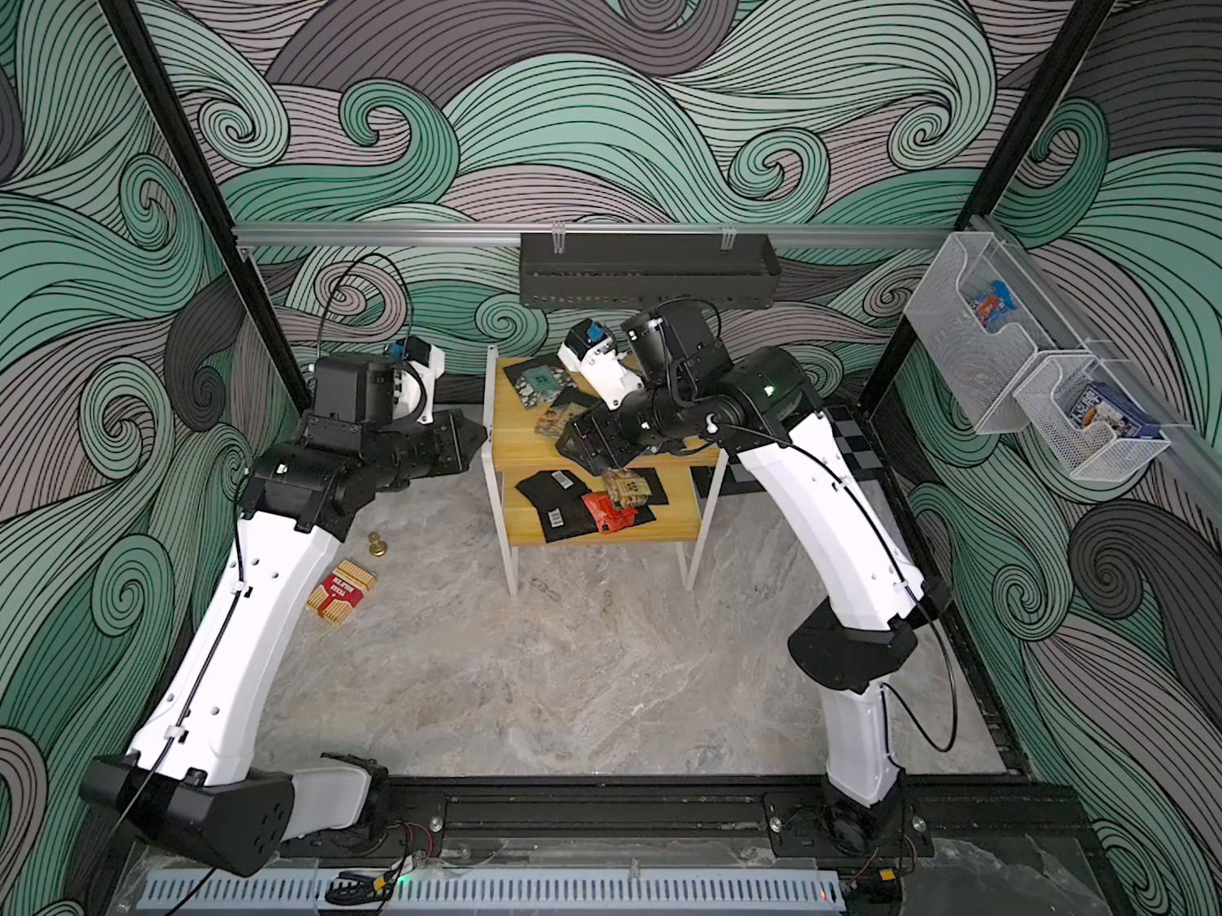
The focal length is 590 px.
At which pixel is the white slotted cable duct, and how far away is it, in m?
(673, 886), 0.710 m
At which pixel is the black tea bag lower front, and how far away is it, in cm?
(572, 517), 86.0 cm
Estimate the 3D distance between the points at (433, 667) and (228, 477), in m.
0.479
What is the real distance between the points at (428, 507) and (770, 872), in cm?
73.9
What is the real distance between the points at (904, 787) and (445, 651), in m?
0.614
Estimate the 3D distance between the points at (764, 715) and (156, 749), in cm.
74.0
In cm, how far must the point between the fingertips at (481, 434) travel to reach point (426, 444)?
11.8
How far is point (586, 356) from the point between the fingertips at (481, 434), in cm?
17.7
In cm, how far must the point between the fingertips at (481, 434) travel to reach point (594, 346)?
18.7
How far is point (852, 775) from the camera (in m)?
0.625
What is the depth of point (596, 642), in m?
0.912
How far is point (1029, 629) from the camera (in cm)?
85.6
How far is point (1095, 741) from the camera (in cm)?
74.8
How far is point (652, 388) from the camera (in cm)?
57.5
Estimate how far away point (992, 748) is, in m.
0.811
